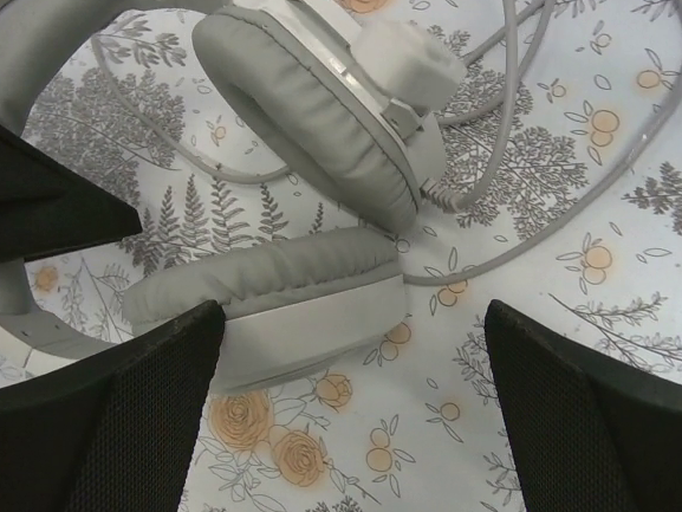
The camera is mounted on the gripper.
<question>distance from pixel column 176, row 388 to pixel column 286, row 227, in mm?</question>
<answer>approximately 148 mm</answer>
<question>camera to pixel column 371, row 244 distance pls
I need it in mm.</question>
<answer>approximately 175 mm</answer>
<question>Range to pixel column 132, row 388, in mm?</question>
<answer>approximately 92 mm</answer>
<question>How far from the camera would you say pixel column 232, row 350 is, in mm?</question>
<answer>approximately 154 mm</answer>
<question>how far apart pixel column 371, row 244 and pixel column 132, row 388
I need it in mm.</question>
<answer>approximately 103 mm</answer>
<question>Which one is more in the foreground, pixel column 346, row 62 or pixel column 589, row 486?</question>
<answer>pixel column 589, row 486</answer>
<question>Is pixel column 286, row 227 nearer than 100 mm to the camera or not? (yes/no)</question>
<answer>no</answer>
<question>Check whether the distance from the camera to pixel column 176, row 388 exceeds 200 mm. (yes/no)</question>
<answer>no</answer>
